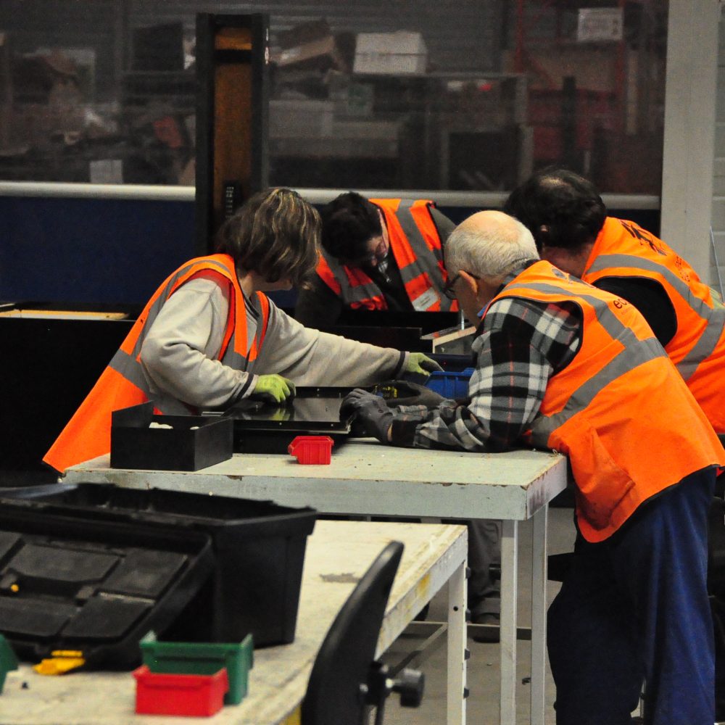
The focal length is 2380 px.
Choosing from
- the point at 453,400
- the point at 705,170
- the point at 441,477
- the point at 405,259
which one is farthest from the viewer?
the point at 705,170

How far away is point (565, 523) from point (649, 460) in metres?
6.74

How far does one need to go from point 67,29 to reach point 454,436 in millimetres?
9112

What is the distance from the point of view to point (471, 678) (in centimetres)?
723

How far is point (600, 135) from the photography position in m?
13.2

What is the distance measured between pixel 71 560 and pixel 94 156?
1121cm

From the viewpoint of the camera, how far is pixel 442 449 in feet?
17.0

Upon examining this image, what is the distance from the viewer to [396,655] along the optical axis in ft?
24.2

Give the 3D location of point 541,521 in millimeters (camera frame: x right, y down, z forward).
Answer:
(421, 375, 5598)

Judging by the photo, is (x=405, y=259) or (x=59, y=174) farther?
(x=59, y=174)

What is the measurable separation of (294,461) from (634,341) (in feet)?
2.50

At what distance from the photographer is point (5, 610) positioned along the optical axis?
260 centimetres

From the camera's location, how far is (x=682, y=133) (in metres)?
12.6

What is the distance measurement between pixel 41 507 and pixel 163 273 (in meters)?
10.6

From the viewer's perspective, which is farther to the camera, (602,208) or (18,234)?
(18,234)

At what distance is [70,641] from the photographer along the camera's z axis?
8.18 ft

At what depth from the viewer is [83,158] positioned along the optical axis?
13680mm

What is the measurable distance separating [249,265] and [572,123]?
293 inches

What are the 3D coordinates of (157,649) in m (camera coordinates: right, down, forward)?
(-0.20, 0.28, 2.30)

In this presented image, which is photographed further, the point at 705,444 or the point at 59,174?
the point at 59,174

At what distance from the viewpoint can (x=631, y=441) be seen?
4.86 m

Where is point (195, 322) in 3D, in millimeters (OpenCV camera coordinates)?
(-395, -95, 5617)

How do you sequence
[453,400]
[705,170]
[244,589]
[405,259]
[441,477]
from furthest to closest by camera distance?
[705,170] > [405,259] > [453,400] > [441,477] > [244,589]
